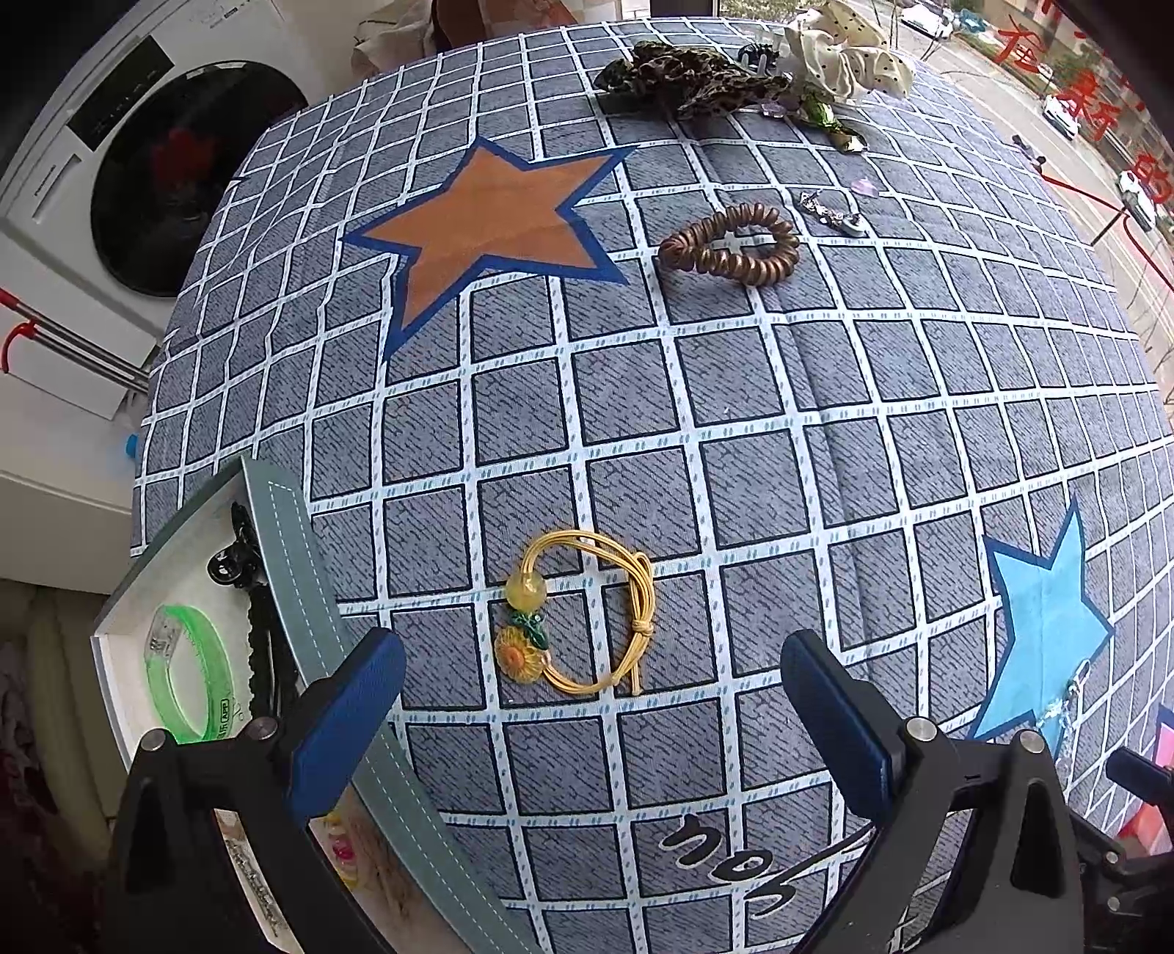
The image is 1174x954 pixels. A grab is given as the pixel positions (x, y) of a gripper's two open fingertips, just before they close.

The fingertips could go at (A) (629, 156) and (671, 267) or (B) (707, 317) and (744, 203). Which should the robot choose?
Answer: B

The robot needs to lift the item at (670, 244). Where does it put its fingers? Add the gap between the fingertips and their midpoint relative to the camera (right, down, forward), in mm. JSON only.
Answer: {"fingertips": [[701, 211], [762, 309]], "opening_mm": 60, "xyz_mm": [58, -103, 163]}

